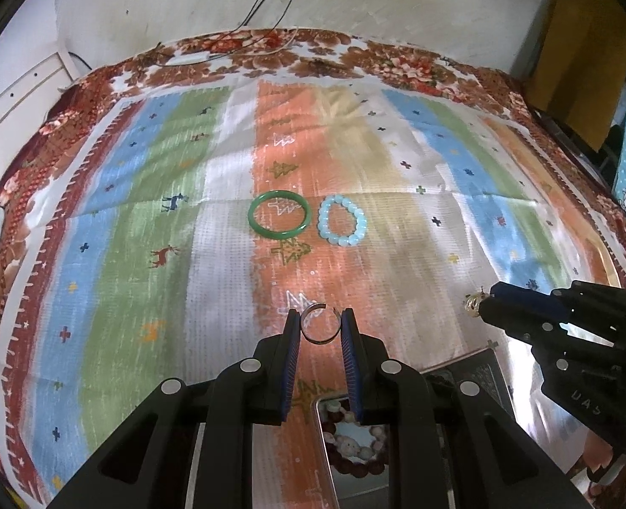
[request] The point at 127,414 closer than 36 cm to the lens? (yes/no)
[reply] Yes
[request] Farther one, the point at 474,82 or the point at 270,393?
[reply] Looking at the point at 474,82 and the point at 270,393, the one further back is the point at 474,82.
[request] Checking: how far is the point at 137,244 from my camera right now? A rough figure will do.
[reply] Seen from the camera, the point at 137,244 lies at a depth of 25 cm.
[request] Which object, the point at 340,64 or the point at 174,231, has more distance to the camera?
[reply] In terms of distance to the camera, between the point at 340,64 and the point at 174,231 the larger belongs to the point at 340,64.
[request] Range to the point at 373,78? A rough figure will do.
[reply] In this image, the depth of the point at 373,78 is roughly 60 cm.
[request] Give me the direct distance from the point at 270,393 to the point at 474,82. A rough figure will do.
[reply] The 3D distance between the point at 270,393 and the point at 474,82 comes to 117 cm.
